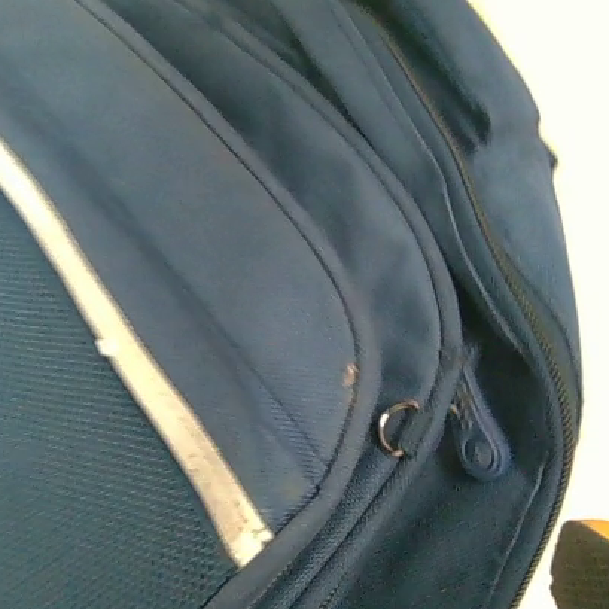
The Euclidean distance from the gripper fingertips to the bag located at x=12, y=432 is 3.0 in.
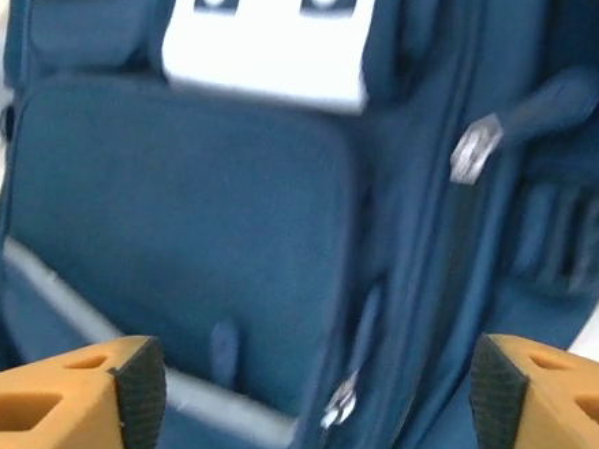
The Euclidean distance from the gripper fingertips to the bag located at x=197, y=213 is 5.0 in.
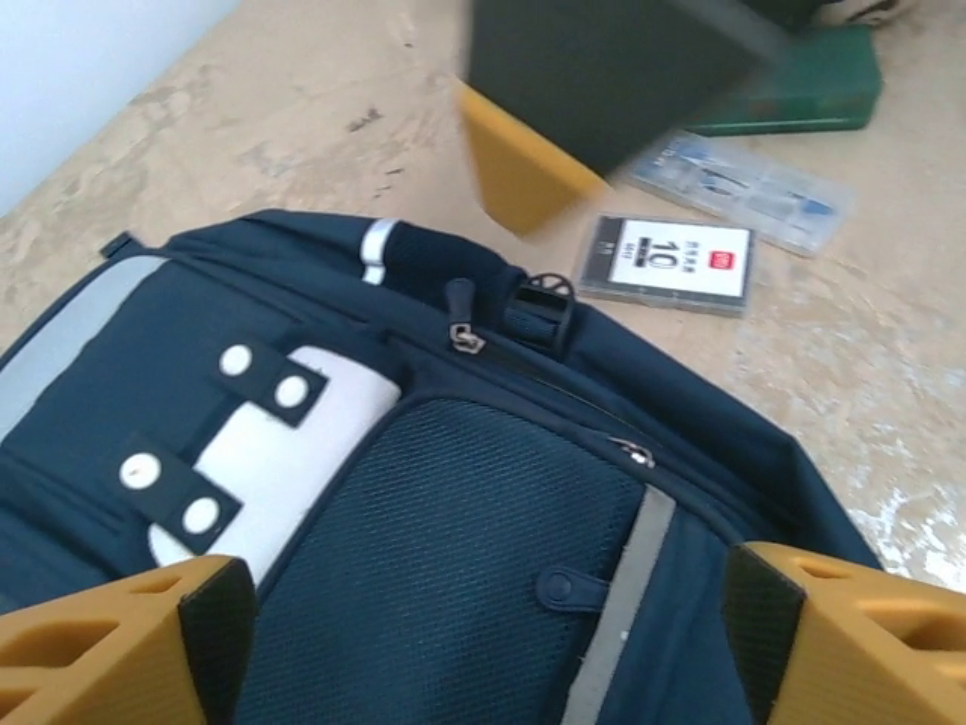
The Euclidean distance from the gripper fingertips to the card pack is 10.1 in.
